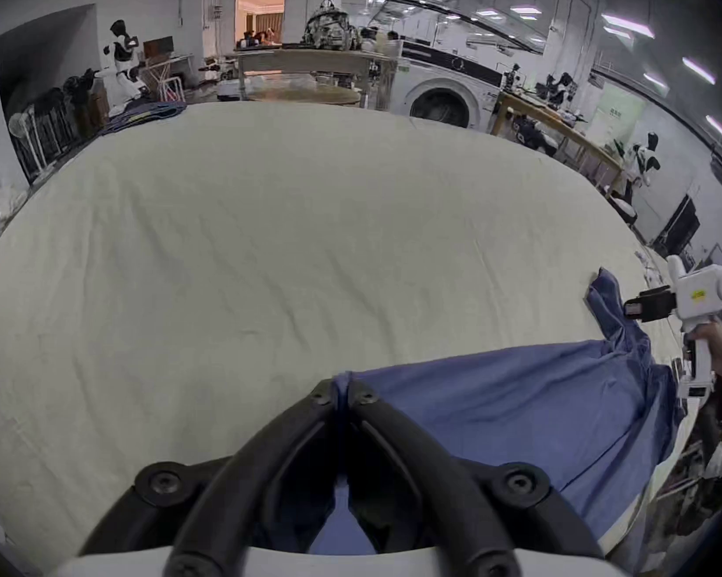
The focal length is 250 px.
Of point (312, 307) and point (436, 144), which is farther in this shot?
point (436, 144)

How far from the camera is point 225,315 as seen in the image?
19.8 cm

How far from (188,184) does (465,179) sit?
497mm

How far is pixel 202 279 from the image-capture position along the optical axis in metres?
0.21

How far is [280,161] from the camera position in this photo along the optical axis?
0.36 meters

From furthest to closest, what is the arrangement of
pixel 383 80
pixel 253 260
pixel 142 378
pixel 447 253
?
pixel 383 80
pixel 447 253
pixel 253 260
pixel 142 378

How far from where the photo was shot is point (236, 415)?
0.16m

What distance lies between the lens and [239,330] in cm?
19.4

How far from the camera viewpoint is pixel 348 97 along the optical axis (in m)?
1.25

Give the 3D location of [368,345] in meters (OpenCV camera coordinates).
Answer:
(0.007, 0.049, 0.215)

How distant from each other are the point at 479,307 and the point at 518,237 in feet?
0.63

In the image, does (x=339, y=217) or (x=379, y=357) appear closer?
(x=379, y=357)

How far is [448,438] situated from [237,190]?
36.3 cm

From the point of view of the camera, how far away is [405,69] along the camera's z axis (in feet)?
2.92

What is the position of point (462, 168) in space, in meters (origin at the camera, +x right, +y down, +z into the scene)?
(0.225, -0.256, 0.476)

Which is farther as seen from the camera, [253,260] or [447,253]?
[447,253]

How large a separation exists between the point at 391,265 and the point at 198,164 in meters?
0.36

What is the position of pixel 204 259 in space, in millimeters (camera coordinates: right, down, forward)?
(-162, -28, 224)

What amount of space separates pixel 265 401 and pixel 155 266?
18.5 centimetres

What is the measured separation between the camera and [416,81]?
3.097 feet

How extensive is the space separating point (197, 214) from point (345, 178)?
0.22m

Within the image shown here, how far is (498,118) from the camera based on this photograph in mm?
1151

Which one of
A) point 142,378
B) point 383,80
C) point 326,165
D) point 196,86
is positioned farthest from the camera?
point 196,86
